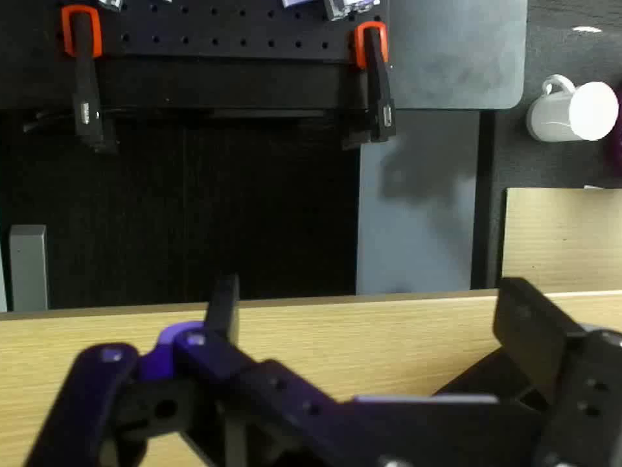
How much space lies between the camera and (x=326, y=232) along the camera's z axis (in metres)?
1.282

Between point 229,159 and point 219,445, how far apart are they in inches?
44.59

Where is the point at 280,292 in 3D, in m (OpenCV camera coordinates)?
(-0.082, 0.160, 1.274)

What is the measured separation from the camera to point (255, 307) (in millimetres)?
417

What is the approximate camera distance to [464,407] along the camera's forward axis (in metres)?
0.097

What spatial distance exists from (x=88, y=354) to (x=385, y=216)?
103.1cm

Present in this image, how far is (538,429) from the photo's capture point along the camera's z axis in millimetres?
82

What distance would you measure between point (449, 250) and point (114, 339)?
0.617 m

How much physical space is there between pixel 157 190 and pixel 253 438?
3.723 ft

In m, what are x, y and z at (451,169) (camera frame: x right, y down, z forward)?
(0.243, -0.110, 0.840)

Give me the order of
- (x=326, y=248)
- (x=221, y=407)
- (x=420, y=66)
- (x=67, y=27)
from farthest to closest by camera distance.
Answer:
(x=326, y=248), (x=420, y=66), (x=67, y=27), (x=221, y=407)

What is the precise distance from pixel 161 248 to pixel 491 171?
2.627ft

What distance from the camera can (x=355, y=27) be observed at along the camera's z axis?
1.639ft

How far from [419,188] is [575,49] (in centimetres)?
34.2

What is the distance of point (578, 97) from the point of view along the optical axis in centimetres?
63.1

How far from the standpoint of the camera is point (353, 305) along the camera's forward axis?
0.440m

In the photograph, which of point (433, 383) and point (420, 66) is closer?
point (433, 383)

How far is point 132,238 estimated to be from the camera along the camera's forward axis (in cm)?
115.8

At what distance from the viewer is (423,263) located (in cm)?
94.2

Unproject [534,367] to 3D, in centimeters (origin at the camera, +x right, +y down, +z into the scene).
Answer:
(6.4, 3.9, 14.2)

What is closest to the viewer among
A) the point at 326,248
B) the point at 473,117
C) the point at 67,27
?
the point at 67,27

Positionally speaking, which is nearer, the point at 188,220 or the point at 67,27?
the point at 67,27
